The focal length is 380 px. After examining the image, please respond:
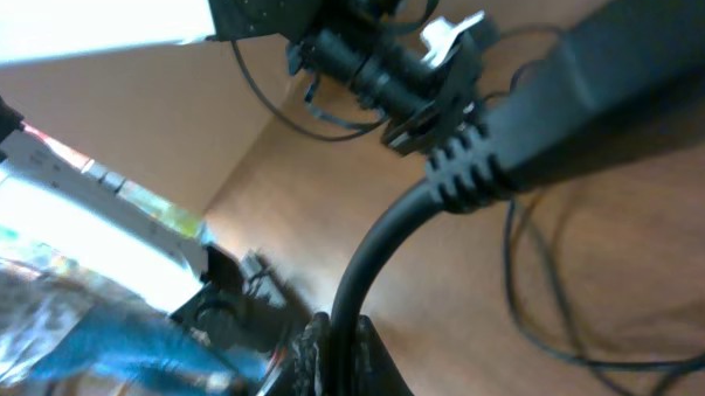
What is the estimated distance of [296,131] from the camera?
0.827 m

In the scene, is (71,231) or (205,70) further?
(205,70)

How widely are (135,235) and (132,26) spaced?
177mm

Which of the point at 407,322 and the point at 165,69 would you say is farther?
the point at 165,69

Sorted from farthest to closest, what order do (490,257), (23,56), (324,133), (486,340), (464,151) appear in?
(324,133) > (490,257) > (486,340) > (23,56) > (464,151)

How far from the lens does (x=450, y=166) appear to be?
0.069 meters

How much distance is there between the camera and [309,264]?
0.556 meters

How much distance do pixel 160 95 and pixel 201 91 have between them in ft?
0.286

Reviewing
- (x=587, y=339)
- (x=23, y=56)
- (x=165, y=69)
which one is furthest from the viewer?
(x=165, y=69)

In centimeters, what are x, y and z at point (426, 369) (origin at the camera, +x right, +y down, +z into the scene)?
(6.9, 16.0, 35.6)

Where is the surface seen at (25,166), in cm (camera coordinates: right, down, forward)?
(-24.2, -2.3, 27.4)

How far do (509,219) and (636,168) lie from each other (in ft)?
0.368

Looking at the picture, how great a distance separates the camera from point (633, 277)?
285 mm

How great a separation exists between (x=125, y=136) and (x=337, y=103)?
460 millimetres

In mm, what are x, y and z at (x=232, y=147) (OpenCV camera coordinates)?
(-298, -125, 935)

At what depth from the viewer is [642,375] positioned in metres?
0.254

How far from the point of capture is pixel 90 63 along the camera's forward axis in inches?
28.77

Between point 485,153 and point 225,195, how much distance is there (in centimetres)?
91.3

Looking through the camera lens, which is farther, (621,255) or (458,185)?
(621,255)

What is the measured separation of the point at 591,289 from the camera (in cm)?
29.9

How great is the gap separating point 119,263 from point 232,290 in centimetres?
10.7

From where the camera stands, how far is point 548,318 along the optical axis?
0.309m

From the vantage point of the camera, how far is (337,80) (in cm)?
30.5
